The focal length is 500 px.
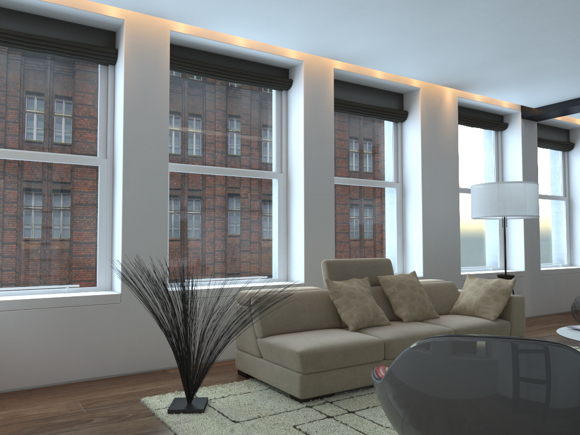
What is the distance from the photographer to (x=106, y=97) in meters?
4.53

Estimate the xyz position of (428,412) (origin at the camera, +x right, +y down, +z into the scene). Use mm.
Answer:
(421, 591, 1526)

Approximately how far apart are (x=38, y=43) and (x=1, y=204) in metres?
1.35

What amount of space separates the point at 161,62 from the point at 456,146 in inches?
155

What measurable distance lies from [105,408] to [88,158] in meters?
2.14

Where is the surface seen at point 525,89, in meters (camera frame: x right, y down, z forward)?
(2.95, -1.60, 6.29)

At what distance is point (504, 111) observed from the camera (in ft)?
24.0

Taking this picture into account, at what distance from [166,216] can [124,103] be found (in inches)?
40.3

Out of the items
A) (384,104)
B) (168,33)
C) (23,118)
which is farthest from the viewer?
(384,104)

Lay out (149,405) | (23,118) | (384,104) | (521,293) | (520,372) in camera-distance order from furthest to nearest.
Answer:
(521,293)
(384,104)
(23,118)
(149,405)
(520,372)

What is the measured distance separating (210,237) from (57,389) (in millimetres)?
1893

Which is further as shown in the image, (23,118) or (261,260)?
(261,260)

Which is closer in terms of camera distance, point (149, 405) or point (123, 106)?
point (149, 405)

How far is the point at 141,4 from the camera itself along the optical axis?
13.2 feet

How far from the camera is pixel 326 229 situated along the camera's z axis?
535cm

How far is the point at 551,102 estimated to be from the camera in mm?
6884

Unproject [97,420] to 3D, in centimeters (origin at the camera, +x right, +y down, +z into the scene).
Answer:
(-120, 126, 311)

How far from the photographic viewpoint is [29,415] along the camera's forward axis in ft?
10.5

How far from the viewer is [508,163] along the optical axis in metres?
7.49

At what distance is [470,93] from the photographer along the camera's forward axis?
6735 millimetres

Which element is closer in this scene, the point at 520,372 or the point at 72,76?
the point at 520,372

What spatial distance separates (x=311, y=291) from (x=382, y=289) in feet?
2.54

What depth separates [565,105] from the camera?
6794 millimetres
